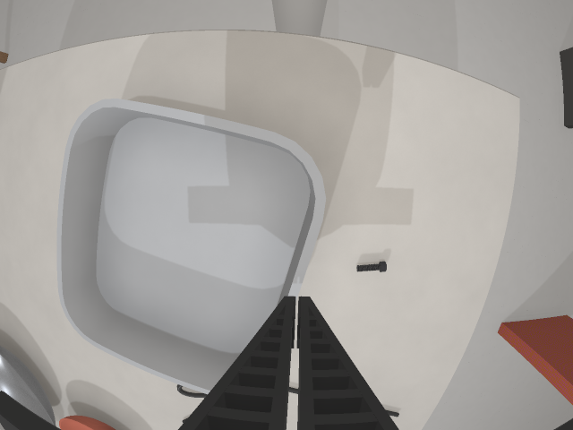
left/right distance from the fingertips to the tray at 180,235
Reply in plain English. For the tray: 8.5 cm left.
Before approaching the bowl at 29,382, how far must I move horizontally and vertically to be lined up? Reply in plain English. Move 34.5 cm left and 19.1 cm down.
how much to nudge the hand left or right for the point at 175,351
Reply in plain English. Estimate: 9.5 cm left.
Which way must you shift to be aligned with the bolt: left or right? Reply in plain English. Pretty sure it's right.
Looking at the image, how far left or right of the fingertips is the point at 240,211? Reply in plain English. Close to 3.9 cm left.
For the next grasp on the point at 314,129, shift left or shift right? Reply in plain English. Right, judging by the image.
